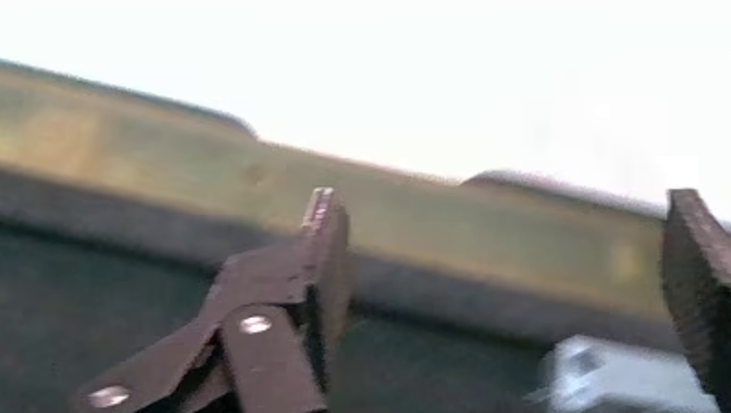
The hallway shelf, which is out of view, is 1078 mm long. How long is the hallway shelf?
The hallway shelf is 1078 mm long.
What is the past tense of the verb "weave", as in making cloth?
Wove
Camera distance of pixel (487, 144)? (in cm) Digits only.
37
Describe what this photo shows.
Two dark brown gripper jaws are open in front of a blurry, yellowish-tan band that slants down from left to right. The area above the band is bright white, and below it is a dark greenish surface. A pale, shiny object is partly visible near the bottom right.
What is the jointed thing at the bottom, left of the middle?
It is a dark brown gripper finger with shiny metal pins at its joints.
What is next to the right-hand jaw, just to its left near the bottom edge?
A pale, whitish-grey object
